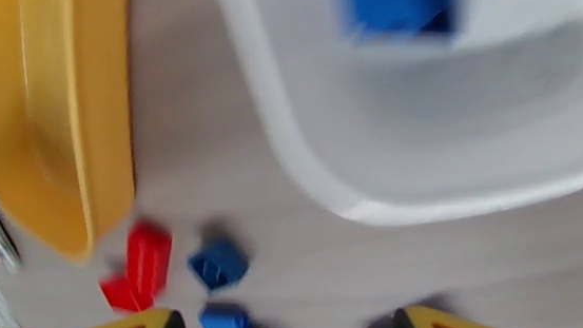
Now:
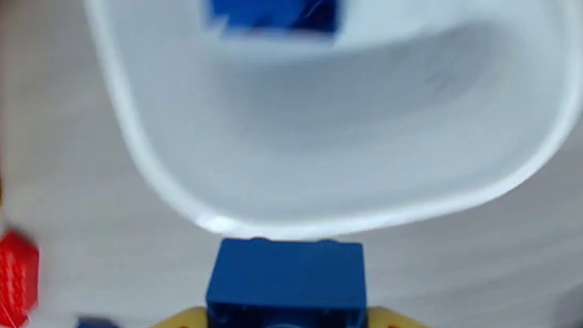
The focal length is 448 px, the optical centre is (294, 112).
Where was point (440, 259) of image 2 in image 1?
[546, 243]
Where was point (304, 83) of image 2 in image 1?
[429, 81]
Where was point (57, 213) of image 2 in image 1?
[193, 203]
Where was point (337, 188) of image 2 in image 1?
[460, 173]
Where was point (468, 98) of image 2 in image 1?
[571, 92]
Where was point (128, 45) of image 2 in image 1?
[275, 51]
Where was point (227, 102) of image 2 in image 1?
[361, 99]
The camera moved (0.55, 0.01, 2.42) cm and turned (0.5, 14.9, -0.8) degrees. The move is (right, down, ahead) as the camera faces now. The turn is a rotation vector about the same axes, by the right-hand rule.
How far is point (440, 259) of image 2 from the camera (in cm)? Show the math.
Same point in image 1: (546, 243)
Lens distortion: too large to triangulate
Depth by eye ≈ 21.9 cm
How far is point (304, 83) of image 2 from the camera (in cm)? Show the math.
Same point in image 1: (429, 81)
Lens distortion: small
With the camera's turn undone = (429, 81) rotated by (-0.5, -14.9, 0.8) degrees = (309, 87)
Disparity in x = 309 − 304 = 5 px, too small to triangulate
Depth by eye ≈ 20.1 cm
